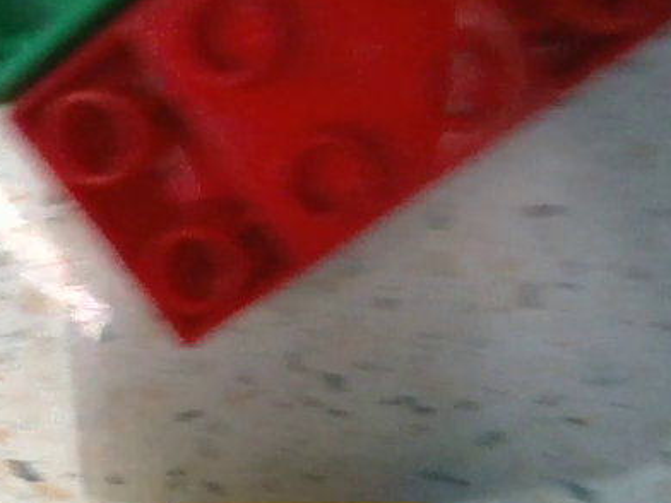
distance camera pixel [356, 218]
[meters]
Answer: 0.071 m.
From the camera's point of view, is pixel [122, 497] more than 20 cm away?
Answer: No.
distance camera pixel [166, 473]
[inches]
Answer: 3.8 in.
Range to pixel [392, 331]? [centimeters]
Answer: 9.4 cm.
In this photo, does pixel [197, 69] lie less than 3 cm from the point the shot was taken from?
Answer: No.
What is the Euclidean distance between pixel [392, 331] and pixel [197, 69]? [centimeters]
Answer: 4.6 cm.
